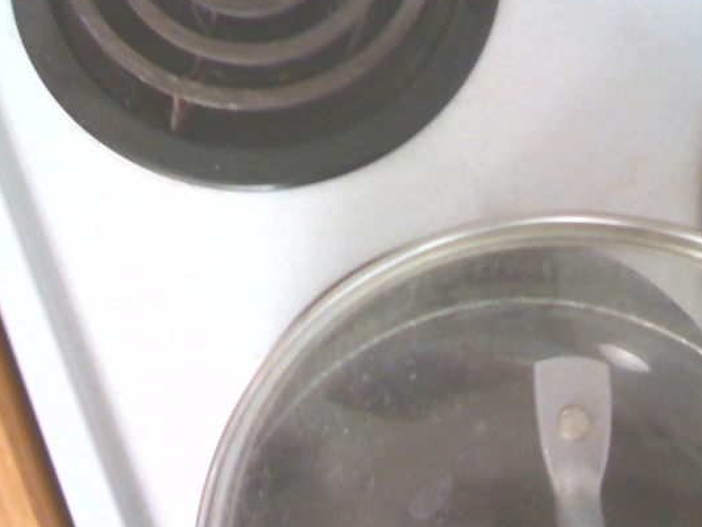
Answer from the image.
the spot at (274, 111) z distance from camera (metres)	0.29
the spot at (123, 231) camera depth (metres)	0.29
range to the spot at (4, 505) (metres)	0.26
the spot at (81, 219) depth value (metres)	0.29
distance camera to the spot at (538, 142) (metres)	0.29
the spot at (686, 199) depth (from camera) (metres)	0.29
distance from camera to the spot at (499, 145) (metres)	0.29
